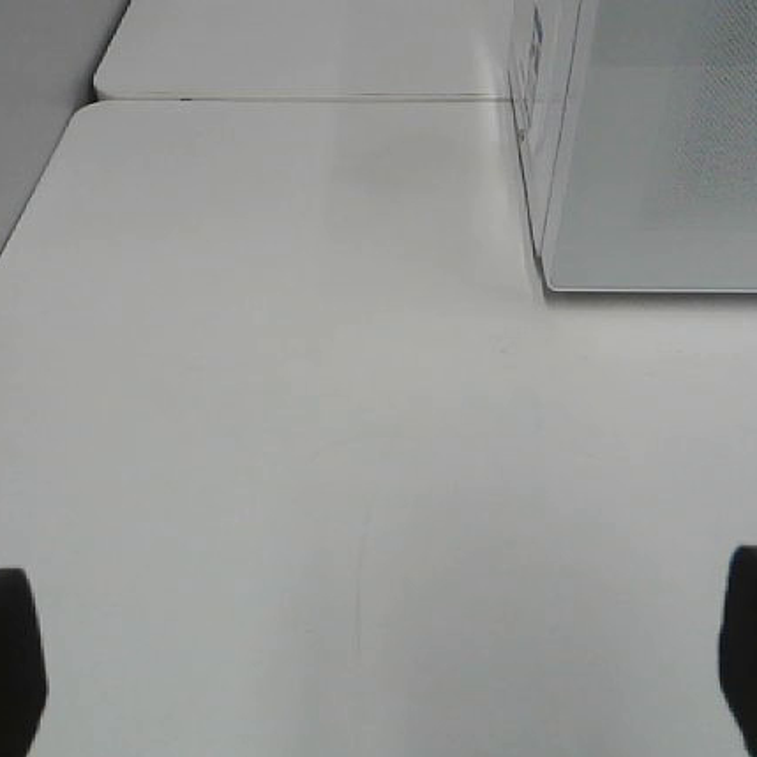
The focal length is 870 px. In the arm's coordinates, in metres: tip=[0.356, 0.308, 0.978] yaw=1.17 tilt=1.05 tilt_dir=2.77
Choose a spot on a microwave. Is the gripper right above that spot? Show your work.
Microwave: at (729, 161)
Spot straight below the gripper: below the image
Error right in the image ~ 0.178 m
Error up in the image ~ 0.322 m
Image right, in the arm's axes = (cos(yaw), sin(yaw)) = (cos(1.17), sin(1.17)) = (0.390, 0.921)
Image up, in the arm's axes = (-sin(yaw), cos(yaw)) = (-0.921, 0.390)
Move = error right * image right + error up * image up = 0.178 * (0.390, 0.921) + 0.322 * (-0.921, 0.390) = (-0.227, 0.290) m
New position = tip + move = (0.356, 0.308) + (-0.227, 0.290) = (0.129, 0.598) m
Distance to move = sqrt((-0.227)**2 + 0.290**2) = 0.368 m
Lined up (within 0.02 m)? 0.368 >= 0.02, so no
